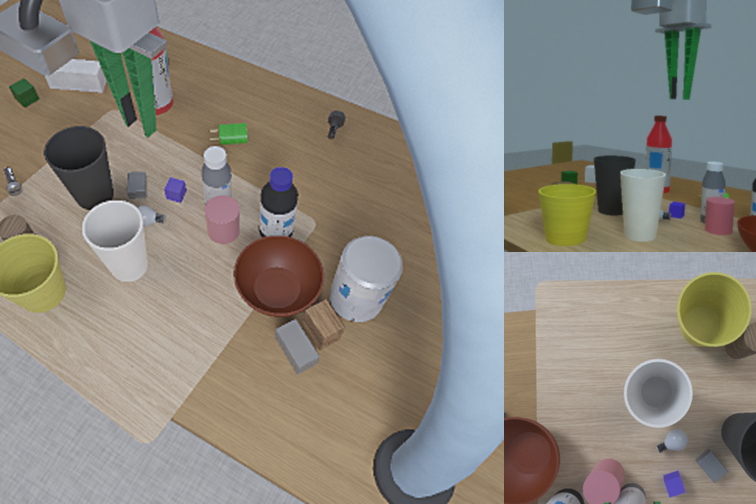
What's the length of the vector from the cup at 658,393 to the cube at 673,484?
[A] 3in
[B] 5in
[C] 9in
B
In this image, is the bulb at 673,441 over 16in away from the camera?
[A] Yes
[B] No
B
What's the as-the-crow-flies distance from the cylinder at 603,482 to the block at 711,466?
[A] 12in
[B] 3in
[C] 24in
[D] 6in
D
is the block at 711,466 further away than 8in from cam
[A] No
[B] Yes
B
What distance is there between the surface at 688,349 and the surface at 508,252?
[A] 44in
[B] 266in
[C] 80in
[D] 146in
A
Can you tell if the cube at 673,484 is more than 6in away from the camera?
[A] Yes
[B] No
A
